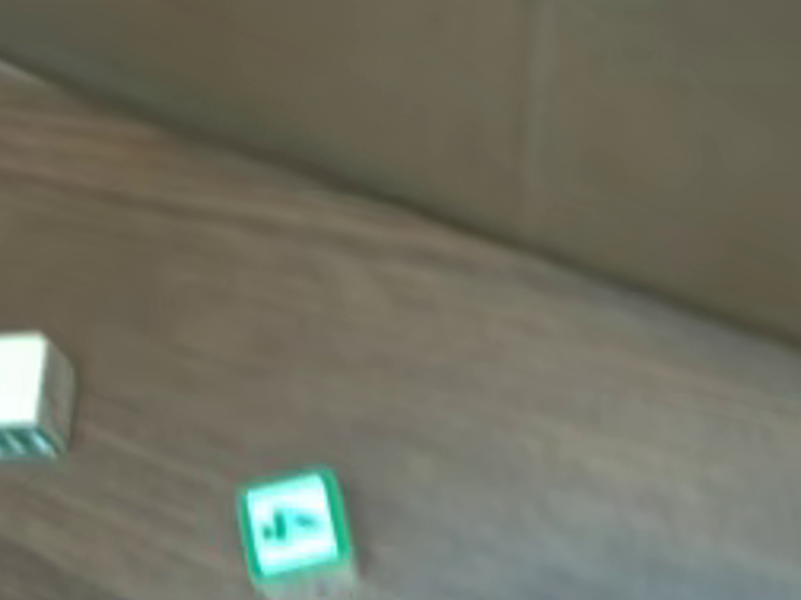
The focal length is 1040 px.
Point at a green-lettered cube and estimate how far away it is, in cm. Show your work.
Location: (297, 557)
Opposite edges: (246, 545), (349, 524)
Apparent size = sqrt((349 - 246)**2 + (545 - 524)**2) = 105 px
Actual size ~ 3.0 cm
Distance = focal length * actual size / apparent size = 1040 * 3.0 / 105 = 29.7 cm
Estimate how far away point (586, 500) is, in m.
0.328
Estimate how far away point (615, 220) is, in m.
0.334
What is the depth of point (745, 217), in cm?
30.3
